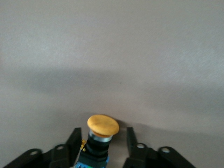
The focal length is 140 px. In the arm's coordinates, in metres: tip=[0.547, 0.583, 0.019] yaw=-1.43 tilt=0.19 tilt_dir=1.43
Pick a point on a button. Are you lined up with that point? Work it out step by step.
Button: pixel (102, 125)
Spot straight below the gripper: (104, 133)
Gap right in the picture ≈ 0.000 m
Gap up in the picture ≈ 0.014 m
Picture right, in the arm's axes = (cos(yaw), sin(yaw)) = (cos(-1.43), sin(-1.43)) = (0.140, -0.990)
Picture up, in the arm's axes = (-sin(yaw), cos(yaw)) = (0.990, 0.140)
Move = gap right × picture right + gap up × picture up = 0.000 × (0.140, -0.990) + 0.014 × (0.990, 0.140) = (0.014, 0.002) m
Target = tip + move = (0.547, 0.583) + (0.014, 0.002) = (0.561, 0.585) m
Distance to move = √(0.014² + 0.002²) = 0.014 m
Lined up (within 0.02 m)? 0.014 < 0.02, so yes
